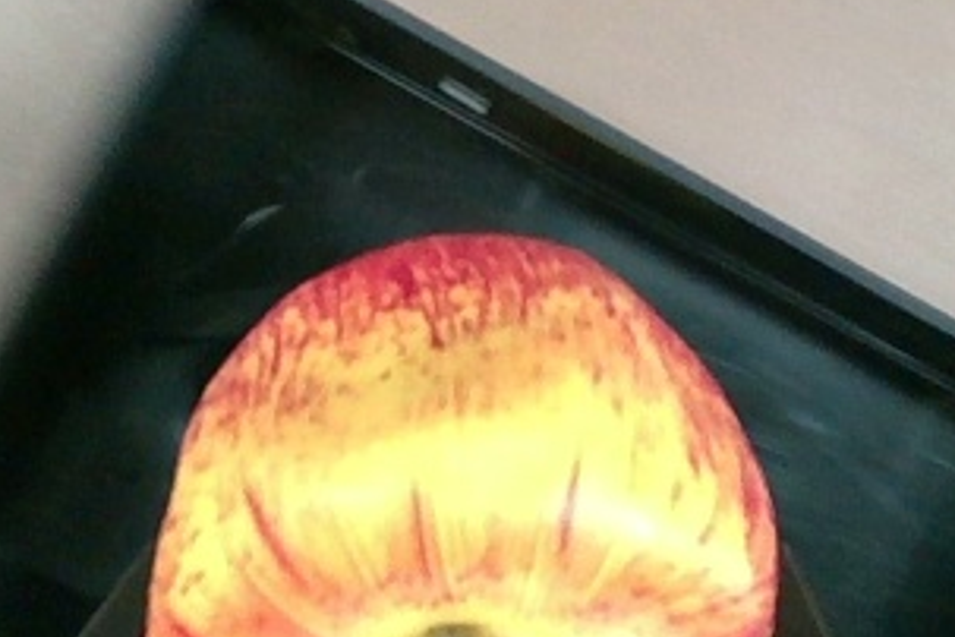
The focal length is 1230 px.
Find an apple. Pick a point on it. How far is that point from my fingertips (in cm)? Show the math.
Where the fingertips would meet: pixel (469, 633), depth ≈ 16.4 cm
Apple: pixel (461, 616), depth ≈ 11.7 cm
Forward = object depth - fingertip depth = 11.7 - 16.4 = -4.7 cm
Right of the fingertips ≈ 0.2 cm
Down from the fingertips ≈ -1.9 cm
Total distance = √(forward² + right² + down²) = √((-4.7)² + 0.2² + (-1.9)²) = 5.1 cm
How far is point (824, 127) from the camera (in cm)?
38.0
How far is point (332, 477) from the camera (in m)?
0.116
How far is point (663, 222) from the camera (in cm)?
37.2
